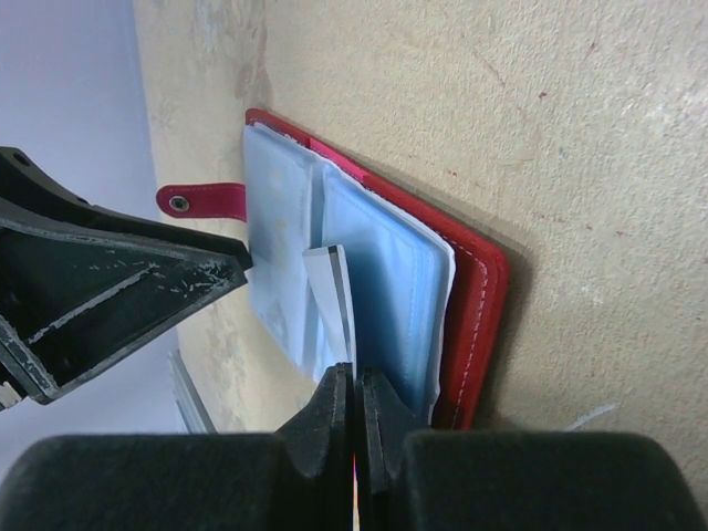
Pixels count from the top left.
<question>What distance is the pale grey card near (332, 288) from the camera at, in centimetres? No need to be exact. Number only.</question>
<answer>14</answer>
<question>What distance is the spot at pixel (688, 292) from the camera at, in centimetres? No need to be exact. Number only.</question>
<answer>8</answer>
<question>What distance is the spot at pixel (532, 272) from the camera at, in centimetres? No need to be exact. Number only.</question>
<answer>10</answer>
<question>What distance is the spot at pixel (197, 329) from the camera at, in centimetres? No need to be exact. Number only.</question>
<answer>45</answer>
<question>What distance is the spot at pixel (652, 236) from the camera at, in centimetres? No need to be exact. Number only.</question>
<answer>8</answer>
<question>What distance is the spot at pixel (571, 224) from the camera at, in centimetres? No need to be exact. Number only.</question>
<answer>9</answer>
